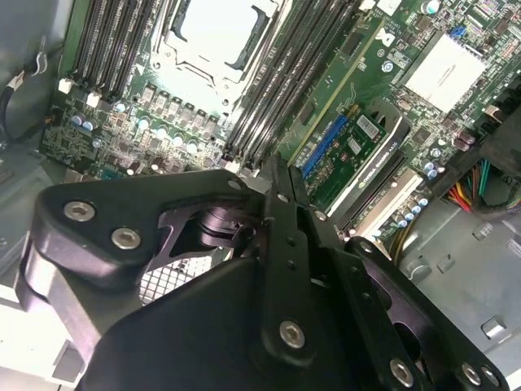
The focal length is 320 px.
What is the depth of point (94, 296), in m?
0.07
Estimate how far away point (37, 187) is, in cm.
21.5
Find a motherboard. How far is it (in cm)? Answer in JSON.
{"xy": [368, 91], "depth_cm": 24.8}
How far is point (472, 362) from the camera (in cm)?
8.6
